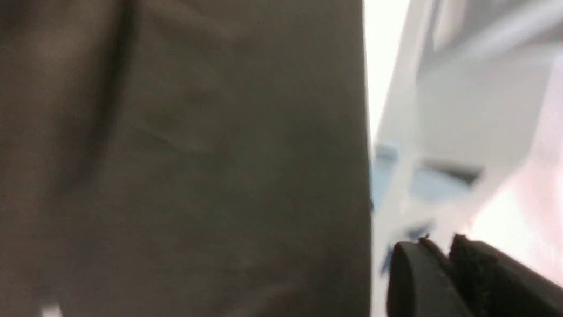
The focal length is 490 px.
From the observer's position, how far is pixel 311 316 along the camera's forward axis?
21.3 cm

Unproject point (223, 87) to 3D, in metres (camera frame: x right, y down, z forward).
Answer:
(-0.022, -0.027, 0.185)

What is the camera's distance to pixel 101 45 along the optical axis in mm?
169

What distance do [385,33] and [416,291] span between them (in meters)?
0.131

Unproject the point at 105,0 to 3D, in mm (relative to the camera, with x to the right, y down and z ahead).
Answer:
(-61, -55, 168)

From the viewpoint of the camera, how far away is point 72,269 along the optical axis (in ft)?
0.586

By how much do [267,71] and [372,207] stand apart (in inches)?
2.93

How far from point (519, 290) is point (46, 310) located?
0.159 metres

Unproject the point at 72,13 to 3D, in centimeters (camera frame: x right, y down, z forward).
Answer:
(-7.2, -5.0, 16.5)

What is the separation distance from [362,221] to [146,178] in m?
0.093

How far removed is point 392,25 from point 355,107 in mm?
36

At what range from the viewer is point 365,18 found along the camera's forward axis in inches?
7.81

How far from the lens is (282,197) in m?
0.198

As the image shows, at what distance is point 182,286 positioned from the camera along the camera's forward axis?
193 mm

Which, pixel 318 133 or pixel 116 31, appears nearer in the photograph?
pixel 116 31

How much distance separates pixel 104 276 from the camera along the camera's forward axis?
0.600 ft

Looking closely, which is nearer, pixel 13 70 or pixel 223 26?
pixel 13 70

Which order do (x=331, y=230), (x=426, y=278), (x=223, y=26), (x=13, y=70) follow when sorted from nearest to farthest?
1. (x=426, y=278)
2. (x=13, y=70)
3. (x=223, y=26)
4. (x=331, y=230)

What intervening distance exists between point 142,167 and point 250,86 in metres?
0.052

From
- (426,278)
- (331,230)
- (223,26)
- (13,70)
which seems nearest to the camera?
(426,278)

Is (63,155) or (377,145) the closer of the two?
(63,155)

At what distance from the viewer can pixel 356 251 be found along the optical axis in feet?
0.699

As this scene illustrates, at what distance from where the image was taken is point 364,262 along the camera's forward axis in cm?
21.5
